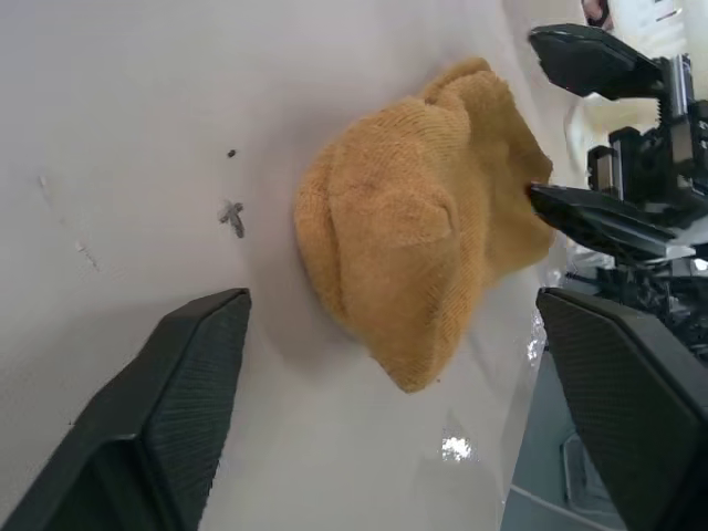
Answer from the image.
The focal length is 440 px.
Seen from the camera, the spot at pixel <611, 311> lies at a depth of 8 centimeters.
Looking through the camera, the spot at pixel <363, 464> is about 13 centimeters away.
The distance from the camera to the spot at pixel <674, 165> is 19 centimeters.
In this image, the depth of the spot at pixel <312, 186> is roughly 12 centimeters.
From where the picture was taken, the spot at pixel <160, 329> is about 8 centimeters away.
